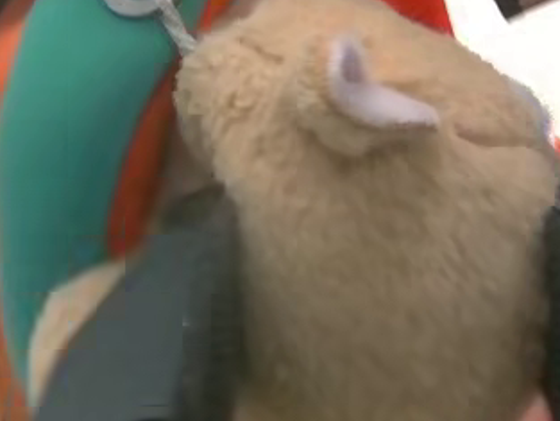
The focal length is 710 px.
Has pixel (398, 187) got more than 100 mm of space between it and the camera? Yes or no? no
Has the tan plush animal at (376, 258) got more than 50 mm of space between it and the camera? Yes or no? yes
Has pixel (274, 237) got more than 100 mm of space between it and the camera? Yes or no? no
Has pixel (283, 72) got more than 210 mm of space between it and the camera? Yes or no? no
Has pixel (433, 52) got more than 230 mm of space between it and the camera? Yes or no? no
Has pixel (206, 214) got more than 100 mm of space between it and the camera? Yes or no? no
